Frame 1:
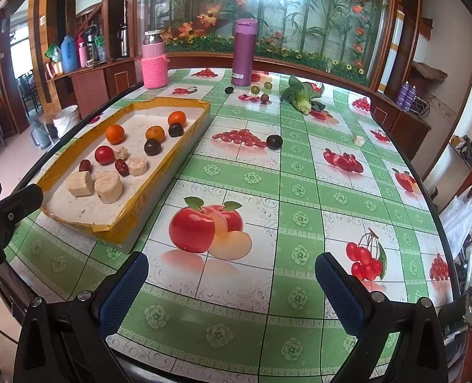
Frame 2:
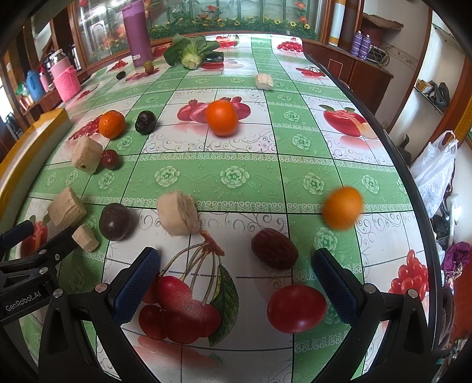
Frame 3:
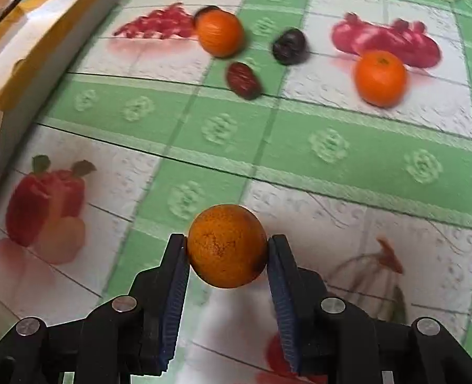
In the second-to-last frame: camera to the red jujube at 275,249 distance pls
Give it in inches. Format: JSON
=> {"answer_in": 3.8}
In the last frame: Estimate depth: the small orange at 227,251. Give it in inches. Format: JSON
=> {"answer_in": 4.2}
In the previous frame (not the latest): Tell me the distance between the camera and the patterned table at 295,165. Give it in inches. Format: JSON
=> {"answer_in": 5.9}
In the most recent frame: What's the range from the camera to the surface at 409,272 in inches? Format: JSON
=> {"answer_in": 5.5}
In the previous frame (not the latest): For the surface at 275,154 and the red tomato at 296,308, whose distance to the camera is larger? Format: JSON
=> {"answer": "surface at 275,154"}
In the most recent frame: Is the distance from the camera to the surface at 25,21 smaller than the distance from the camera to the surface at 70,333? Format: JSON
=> {"answer": false}
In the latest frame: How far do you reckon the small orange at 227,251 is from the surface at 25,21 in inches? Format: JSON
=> {"answer_in": 17.6}
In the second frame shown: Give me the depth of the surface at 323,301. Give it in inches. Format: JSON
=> {"answer_in": 3.1}
